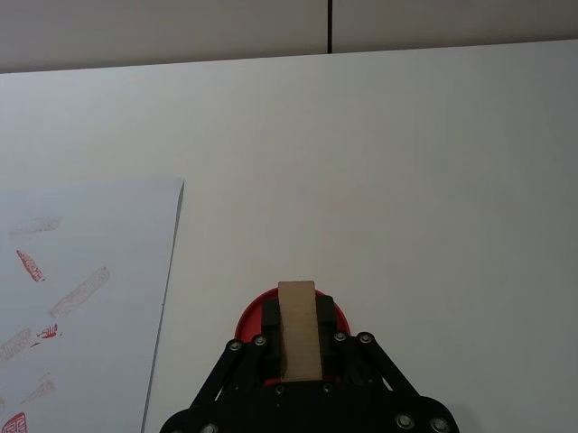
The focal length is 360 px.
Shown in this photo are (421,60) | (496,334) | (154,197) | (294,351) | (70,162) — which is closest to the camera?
(294,351)

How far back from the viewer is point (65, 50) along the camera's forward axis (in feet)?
1.237

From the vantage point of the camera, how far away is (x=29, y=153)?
1.039 feet

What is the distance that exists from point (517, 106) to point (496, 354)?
222 millimetres

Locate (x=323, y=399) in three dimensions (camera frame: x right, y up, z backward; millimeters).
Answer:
(11, -57, -109)

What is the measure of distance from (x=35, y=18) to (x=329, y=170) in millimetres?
334

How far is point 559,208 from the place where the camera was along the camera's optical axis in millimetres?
248

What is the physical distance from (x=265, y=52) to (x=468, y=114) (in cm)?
21.1

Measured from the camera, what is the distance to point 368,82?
336mm

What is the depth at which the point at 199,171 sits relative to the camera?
290 millimetres

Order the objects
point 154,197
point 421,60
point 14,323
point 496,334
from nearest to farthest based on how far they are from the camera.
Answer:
1. point 496,334
2. point 14,323
3. point 154,197
4. point 421,60

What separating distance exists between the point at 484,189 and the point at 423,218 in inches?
2.18

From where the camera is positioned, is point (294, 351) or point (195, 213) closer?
point (294, 351)

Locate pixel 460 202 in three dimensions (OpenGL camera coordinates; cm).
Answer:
(12.5, 1.0, -25.7)

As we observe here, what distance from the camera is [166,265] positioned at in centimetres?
24.3

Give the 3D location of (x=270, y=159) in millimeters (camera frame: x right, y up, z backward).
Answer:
(-14, 47, -292)

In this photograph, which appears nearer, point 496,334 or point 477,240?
point 496,334

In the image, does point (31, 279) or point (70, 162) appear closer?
point (31, 279)

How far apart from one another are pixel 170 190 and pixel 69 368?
0.137 meters

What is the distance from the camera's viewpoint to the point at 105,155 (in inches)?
12.16

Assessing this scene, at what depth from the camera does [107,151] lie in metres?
0.311

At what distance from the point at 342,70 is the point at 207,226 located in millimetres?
208

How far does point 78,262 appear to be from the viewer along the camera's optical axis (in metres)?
0.249
